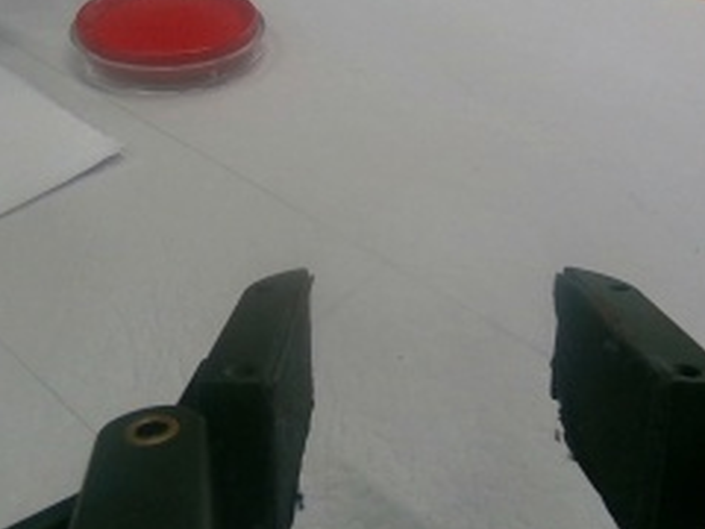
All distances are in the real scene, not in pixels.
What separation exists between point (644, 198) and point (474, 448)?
125 millimetres

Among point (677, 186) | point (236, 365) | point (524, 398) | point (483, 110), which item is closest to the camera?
point (236, 365)

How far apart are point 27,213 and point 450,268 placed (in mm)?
133

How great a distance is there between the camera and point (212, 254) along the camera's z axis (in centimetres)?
19.5

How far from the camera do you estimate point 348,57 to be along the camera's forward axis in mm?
289

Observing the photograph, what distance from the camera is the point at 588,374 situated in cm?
8.7

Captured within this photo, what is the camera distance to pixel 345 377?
0.164 metres

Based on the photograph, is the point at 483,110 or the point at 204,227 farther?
the point at 483,110

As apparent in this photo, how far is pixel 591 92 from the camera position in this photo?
276 millimetres

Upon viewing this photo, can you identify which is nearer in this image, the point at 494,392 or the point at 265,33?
the point at 494,392

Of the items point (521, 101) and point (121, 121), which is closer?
point (121, 121)

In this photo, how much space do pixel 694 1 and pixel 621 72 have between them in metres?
0.111

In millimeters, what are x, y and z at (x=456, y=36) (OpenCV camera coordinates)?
(50, -109, 308)

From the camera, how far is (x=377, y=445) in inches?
5.90

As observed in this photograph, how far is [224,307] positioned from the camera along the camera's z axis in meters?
0.180

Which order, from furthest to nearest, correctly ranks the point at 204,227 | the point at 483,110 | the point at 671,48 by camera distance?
1. the point at 671,48
2. the point at 483,110
3. the point at 204,227

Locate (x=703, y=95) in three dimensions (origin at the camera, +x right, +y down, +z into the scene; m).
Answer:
(0.156, -0.075, 0.279)

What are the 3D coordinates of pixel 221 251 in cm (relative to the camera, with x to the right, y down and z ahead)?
(-3.9, -0.4, 19.6)

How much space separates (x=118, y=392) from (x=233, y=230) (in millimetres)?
64

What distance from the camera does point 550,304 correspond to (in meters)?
0.186

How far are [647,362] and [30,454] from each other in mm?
134

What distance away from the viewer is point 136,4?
0.286 m

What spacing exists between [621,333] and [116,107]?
22.4 centimetres
